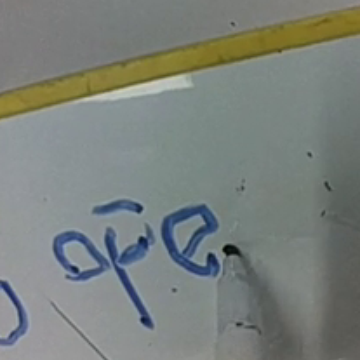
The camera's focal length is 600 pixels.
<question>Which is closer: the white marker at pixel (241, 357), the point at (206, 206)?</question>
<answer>the white marker at pixel (241, 357)</answer>
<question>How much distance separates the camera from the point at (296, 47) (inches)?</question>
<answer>5.1 inches</answer>
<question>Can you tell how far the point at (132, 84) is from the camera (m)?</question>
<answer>0.136 meters</answer>
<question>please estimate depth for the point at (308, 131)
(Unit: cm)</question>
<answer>13.5 centimeters</answer>
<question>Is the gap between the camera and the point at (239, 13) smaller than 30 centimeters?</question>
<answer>nope</answer>
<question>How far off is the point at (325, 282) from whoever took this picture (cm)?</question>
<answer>14.7 centimeters</answer>
